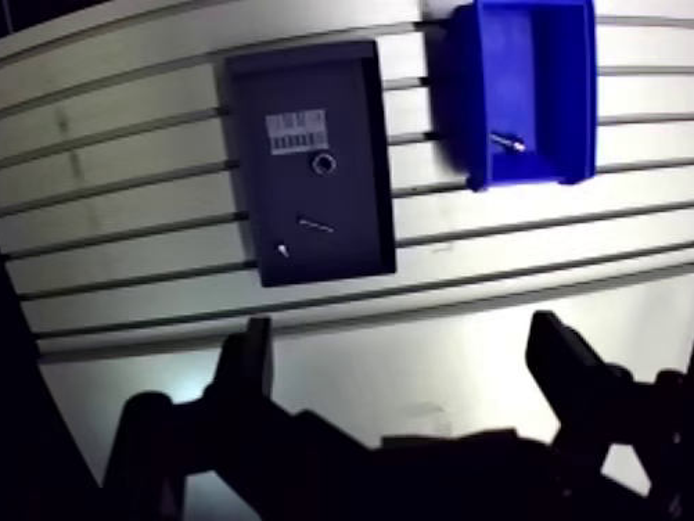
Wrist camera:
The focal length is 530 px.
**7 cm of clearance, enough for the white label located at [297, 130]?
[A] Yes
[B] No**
[A] Yes

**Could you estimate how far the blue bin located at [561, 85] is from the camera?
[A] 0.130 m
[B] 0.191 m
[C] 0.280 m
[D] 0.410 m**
[D] 0.410 m

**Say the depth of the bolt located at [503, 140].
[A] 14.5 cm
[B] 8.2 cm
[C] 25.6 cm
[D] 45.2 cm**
[D] 45.2 cm

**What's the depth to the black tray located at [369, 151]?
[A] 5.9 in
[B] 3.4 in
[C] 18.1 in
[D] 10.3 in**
[C] 18.1 in

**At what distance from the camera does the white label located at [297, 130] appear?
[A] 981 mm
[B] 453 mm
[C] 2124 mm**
[B] 453 mm

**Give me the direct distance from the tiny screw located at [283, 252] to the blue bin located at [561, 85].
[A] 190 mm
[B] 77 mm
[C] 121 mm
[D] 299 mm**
[D] 299 mm

